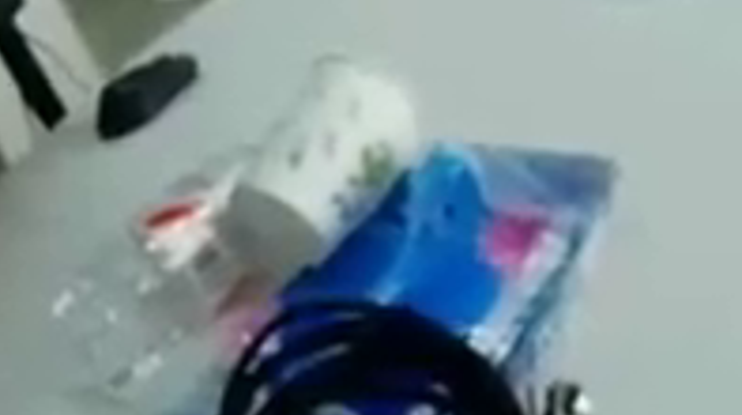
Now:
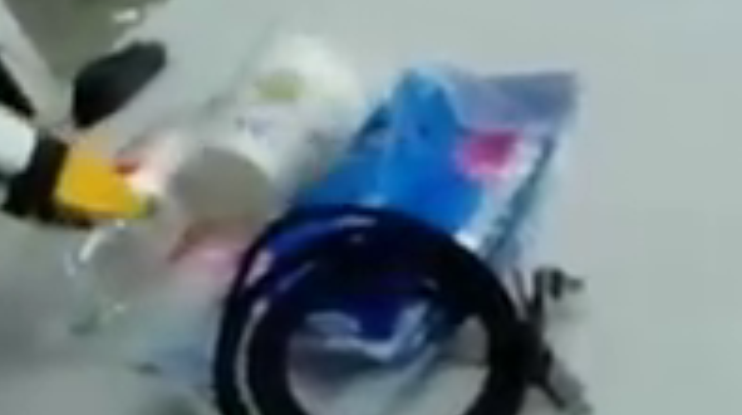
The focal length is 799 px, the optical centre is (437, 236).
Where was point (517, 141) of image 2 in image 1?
[545, 229]
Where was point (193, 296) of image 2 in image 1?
[202, 363]
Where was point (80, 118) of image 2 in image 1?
[105, 132]
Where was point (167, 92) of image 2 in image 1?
[197, 114]
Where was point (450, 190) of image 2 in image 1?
[470, 278]
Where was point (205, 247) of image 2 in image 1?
[217, 298]
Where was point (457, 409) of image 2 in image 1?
out of view
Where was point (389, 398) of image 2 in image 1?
out of view
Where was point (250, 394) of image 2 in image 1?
out of view
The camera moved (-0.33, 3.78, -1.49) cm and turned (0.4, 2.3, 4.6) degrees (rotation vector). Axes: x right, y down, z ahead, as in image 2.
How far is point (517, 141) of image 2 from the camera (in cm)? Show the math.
In image 1: (545, 229)
Lens distortion: small
Without the rotation = (545, 229) rotated by (-0.4, -2.3, -4.6) degrees = (512, 227)
Disparity in y = 227 - 141 = 86 px
Pixels from centre = 227 - 236 = -9 px
Depth = (focal length * move down - pixels from centre * move ahead) / disparity = (799 * 3.78 - (-9) * (-1.49)) / 86 = (3020.22 - 13.41) / 86 = 3006.81 / 86 = 35.0 cm
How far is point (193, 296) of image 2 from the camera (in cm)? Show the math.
In image 1: (202, 363)
Lens distortion: too large to triangulate
Depth: about 37.9 cm
